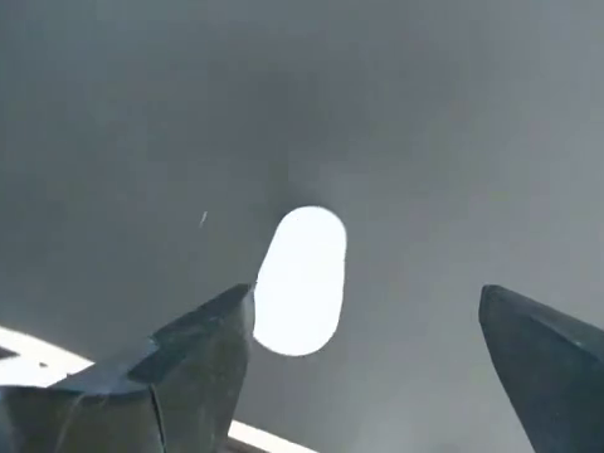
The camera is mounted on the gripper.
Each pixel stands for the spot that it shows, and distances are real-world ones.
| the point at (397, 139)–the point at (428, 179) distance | 1 inch |
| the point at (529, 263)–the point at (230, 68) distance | 7 inches |
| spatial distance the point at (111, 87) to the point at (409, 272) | 7 inches |
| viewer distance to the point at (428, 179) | 8 inches |
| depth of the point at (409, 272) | 9 inches |
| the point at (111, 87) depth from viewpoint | 8 inches |
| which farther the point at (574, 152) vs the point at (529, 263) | the point at (529, 263) |
